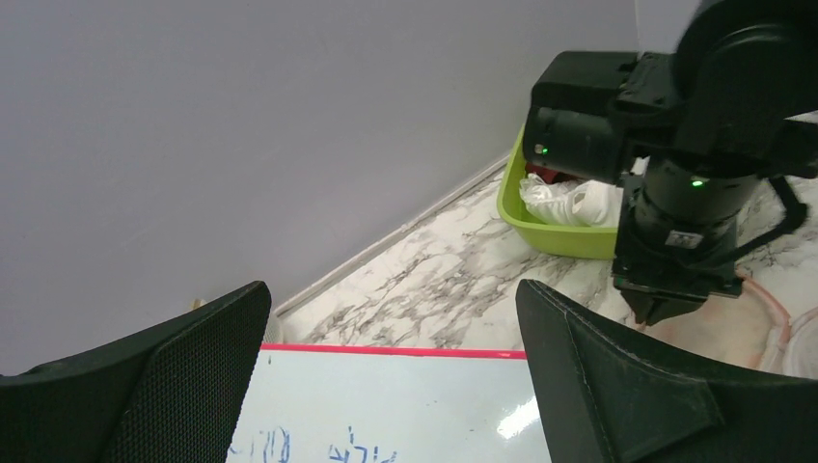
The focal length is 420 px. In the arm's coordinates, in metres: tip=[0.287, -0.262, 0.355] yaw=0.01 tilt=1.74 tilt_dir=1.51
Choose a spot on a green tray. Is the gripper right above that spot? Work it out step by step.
Green tray: at (575, 241)
Spot straight below the gripper: below the image
Error right in the image ~ 0.109 m
Error up in the image ~ 0.277 m
Image right, in the arm's axes = (cos(yaw), sin(yaw)) = (cos(0.01), sin(0.01)) = (1.000, 0.010)
Image up, in the arm's axes = (-sin(yaw), cos(yaw)) = (-0.010, 1.000)
Move = error right * image right + error up * image up = 0.109 * (1.000, 0.010) + 0.277 * (-0.010, 1.000) = (0.106, 0.278) m
New position = tip + move = (0.287, -0.262) + (0.106, 0.278) = (0.393, 0.016) m
Distance to move = sqrt(0.106**2 + 0.278**2) = 0.298 m
Lined up (within 0.02 m)? 0.298 >= 0.02, so no
